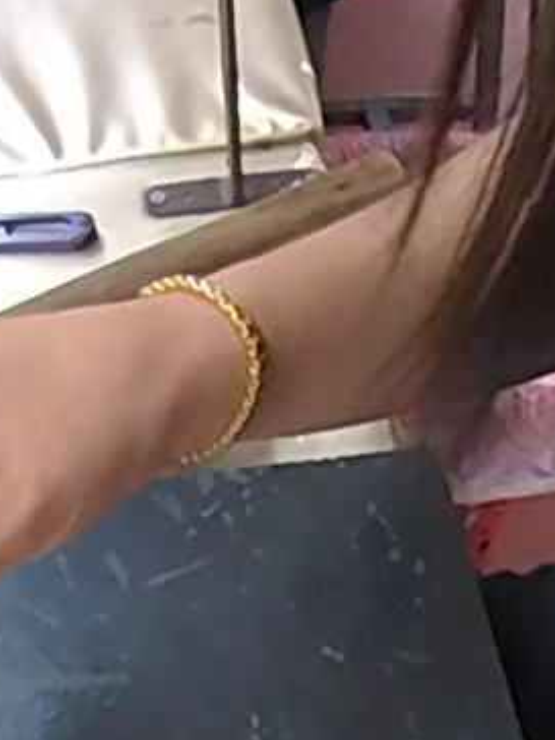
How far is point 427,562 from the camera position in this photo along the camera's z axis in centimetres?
40.4

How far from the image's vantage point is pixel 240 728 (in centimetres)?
36.7

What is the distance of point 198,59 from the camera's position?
0.617 metres

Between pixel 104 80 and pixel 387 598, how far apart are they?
0.327m

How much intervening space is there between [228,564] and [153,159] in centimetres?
23.2

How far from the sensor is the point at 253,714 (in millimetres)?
369

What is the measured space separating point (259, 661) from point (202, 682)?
0.018 meters

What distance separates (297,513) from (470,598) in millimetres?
61

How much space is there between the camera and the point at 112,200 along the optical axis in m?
0.548

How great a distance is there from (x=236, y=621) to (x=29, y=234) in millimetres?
217

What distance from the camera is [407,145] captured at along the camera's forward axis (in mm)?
1115

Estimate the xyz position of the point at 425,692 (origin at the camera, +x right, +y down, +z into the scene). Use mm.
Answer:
(43, 94, 376)

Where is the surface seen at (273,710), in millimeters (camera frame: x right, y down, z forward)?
(-2, 99, 370)

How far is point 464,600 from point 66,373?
17.6 cm

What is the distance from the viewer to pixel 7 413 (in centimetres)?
26.4

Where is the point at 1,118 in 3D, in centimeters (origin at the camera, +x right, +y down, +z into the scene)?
(-13.3, -12.1, 58.5)

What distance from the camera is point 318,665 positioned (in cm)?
38.0

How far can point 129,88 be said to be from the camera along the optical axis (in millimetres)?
604
